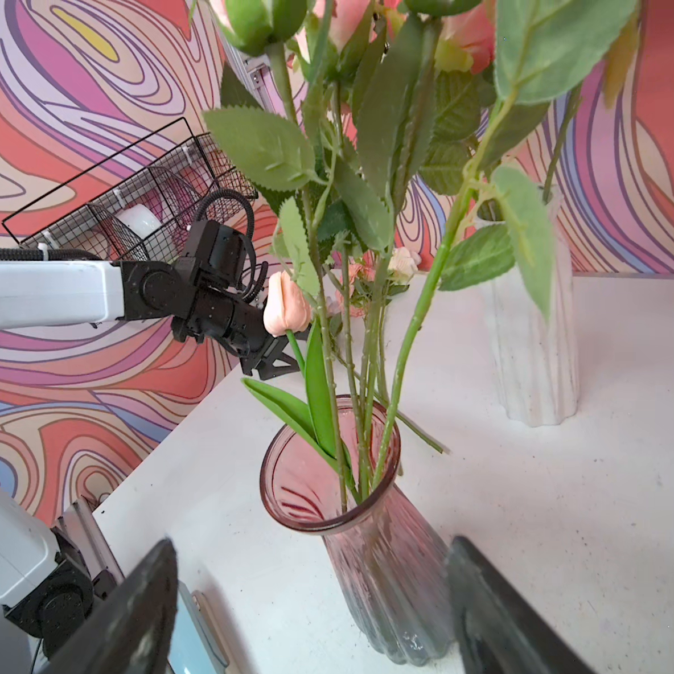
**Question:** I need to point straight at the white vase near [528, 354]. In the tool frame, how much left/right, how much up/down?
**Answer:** Right 0.227 meters and down 0.095 meters.

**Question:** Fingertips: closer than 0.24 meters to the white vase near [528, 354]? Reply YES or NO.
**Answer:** NO.

